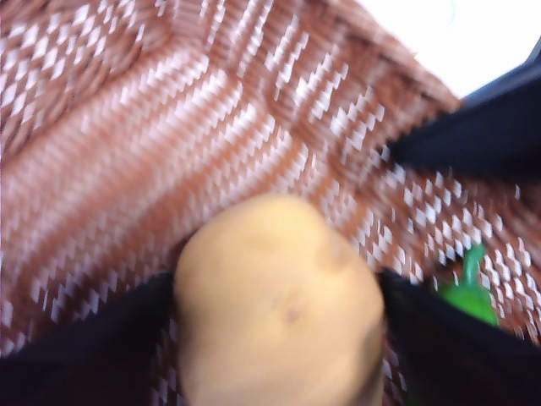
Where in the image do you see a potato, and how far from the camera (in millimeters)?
(279, 305), 96 mm
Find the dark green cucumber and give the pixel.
I don't see a dark green cucumber.
